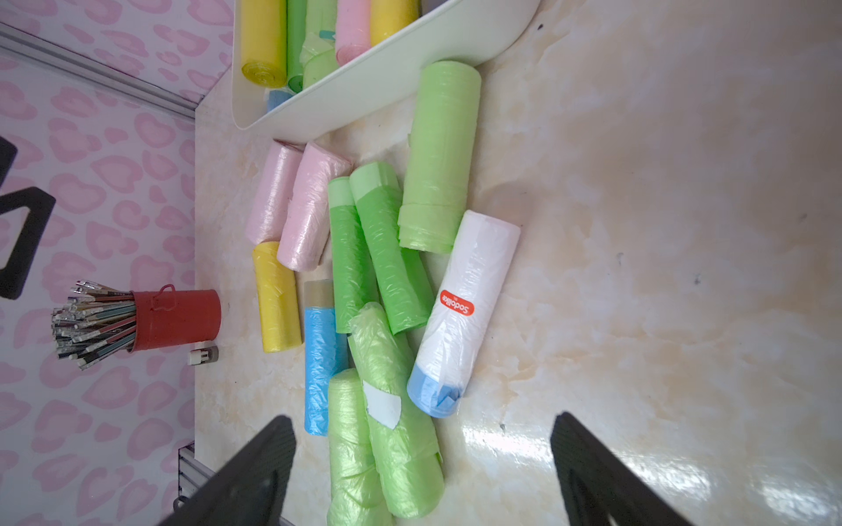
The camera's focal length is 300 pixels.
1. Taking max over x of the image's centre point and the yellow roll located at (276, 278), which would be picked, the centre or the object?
the centre
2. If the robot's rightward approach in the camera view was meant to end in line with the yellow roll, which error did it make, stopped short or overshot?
overshot
